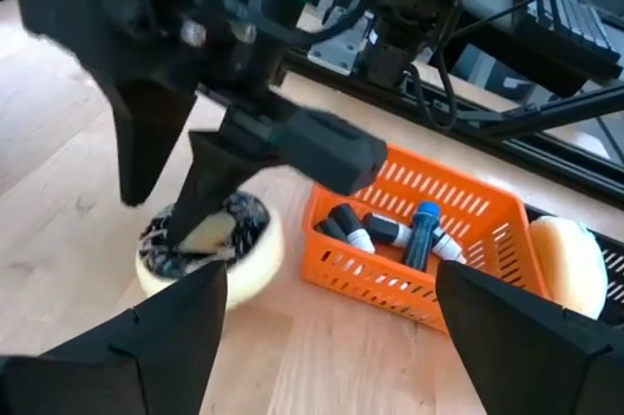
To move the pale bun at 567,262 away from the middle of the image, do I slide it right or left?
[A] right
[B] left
[A] right

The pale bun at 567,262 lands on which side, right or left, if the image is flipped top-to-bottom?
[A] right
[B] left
[A] right

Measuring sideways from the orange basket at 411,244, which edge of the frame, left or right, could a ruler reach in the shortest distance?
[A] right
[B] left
[A] right

